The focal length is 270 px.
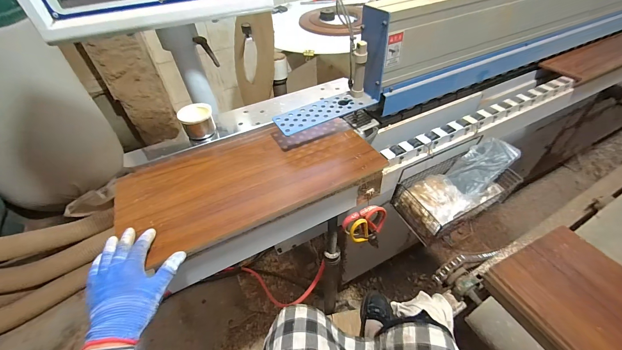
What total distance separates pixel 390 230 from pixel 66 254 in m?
1.605

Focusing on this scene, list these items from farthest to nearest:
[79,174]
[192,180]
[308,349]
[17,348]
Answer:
[79,174]
[17,348]
[192,180]
[308,349]

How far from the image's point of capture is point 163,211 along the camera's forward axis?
0.479 meters

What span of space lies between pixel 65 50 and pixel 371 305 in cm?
207.1

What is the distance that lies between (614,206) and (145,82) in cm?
221.2

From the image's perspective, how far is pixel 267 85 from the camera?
1095 mm

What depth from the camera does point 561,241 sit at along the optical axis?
593 mm

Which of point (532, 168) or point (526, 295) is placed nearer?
point (526, 295)

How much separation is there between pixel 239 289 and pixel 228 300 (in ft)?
0.229

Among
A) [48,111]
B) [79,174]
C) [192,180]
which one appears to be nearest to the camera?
[192,180]

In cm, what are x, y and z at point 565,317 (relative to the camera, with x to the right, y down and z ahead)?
(45.9, 25.7, 49.1)

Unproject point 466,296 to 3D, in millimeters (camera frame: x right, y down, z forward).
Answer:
(371, 291, 651)

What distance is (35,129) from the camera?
1.276m

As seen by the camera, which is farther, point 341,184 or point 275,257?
point 275,257

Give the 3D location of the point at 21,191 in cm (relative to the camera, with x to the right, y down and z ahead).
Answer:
(-146.2, 8.2, 137.4)

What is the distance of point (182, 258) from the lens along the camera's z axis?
408 millimetres

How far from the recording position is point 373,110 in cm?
69.1

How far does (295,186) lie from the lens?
0.516 m

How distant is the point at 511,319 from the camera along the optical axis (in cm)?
54.5

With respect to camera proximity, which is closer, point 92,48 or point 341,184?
point 341,184

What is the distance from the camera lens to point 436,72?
66.5cm

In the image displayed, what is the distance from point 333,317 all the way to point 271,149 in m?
0.709

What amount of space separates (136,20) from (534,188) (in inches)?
86.87
